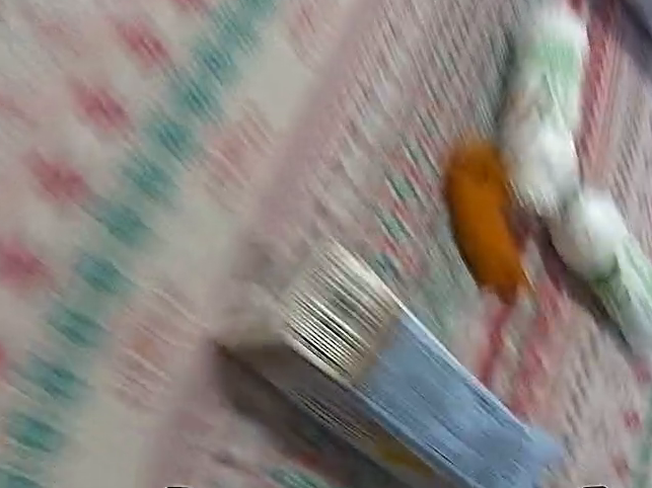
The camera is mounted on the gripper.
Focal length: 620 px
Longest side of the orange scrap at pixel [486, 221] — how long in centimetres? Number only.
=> 7.4
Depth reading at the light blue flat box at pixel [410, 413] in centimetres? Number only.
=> 17.8
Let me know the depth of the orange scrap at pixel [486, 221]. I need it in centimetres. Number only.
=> 25.0
